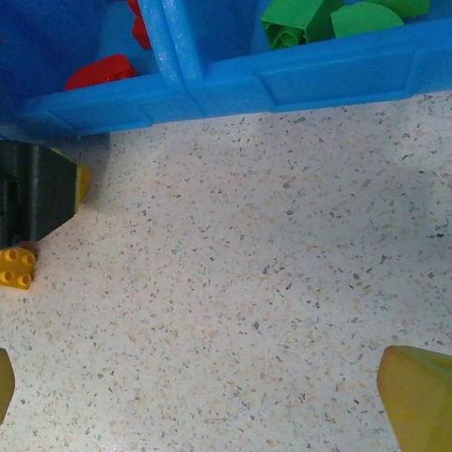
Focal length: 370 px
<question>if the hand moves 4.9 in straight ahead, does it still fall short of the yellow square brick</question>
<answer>Yes.</answer>
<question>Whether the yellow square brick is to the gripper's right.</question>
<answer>No.</answer>
